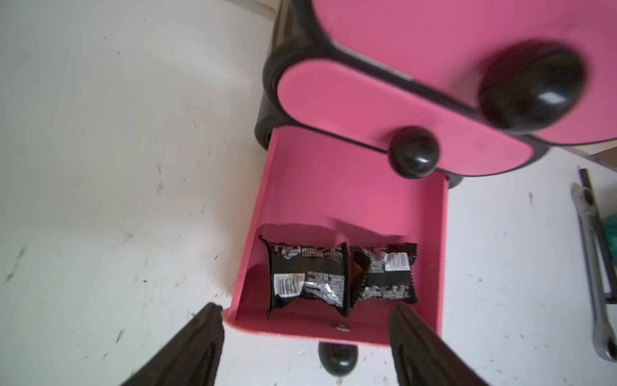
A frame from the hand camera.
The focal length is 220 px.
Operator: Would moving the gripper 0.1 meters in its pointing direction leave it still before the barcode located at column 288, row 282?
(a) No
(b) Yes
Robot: a
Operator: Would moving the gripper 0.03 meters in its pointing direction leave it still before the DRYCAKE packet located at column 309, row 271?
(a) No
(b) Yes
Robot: b
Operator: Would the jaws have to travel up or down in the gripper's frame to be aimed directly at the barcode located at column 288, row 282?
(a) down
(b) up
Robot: a
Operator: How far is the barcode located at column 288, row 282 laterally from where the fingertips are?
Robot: left by 1.4 centimeters
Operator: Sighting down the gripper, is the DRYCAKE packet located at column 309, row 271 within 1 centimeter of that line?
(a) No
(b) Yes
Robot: a
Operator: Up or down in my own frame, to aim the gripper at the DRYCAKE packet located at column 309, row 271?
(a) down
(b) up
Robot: a
